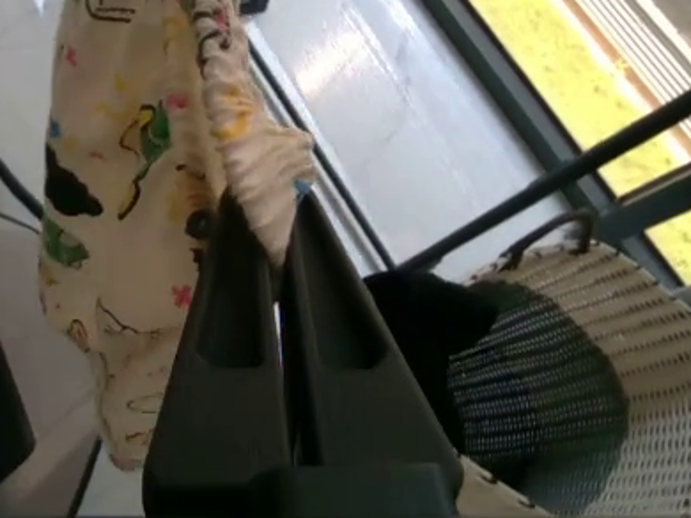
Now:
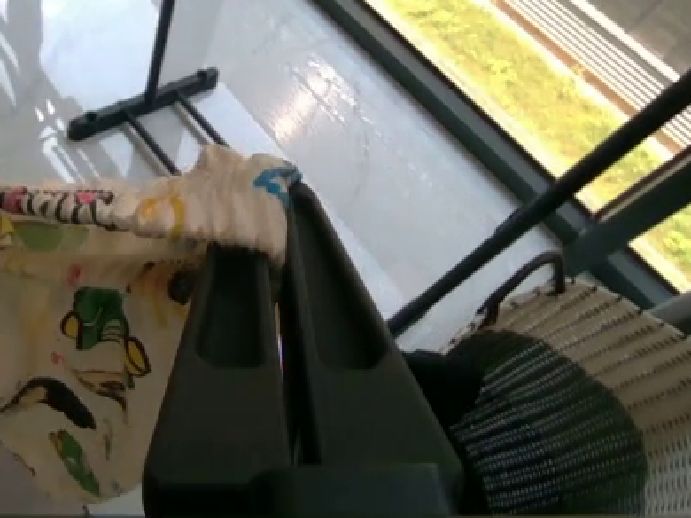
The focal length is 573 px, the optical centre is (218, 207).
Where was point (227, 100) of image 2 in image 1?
[275, 27]
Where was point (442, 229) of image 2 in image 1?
[466, 188]
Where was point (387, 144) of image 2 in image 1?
[426, 96]
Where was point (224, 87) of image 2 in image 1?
[273, 13]
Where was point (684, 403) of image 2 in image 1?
[677, 376]
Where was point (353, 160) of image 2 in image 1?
[390, 106]
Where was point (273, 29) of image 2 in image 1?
out of view
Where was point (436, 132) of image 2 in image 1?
[477, 92]
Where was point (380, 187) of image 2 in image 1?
[412, 137]
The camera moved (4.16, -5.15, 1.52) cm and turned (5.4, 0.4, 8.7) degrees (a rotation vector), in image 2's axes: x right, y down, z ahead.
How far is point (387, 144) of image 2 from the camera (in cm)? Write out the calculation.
In image 1: (426, 96)
Lens distortion: small
Corrected for the turn = (426, 96) rotated by (-5.4, -0.4, -8.7) degrees = (403, 122)
Disparity in y = 122 − 144 = -22 px
Pixels from centre = 122 − 207 = -85 px
Depth = (focal length × move down − pixels from centre × move ahead) ÷ disparity = (573 × (-5.15) − (-85) × 1.52) ÷ (-22) = (-2950.95 − (-129.2)) ÷ (-22) = -2821.75 ÷ (-22) = 128.3 cm
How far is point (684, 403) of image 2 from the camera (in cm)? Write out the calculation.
In image 1: (677, 376)
Lens distortion: too large to triangulate
Estimated depth ≈ 72.7 cm
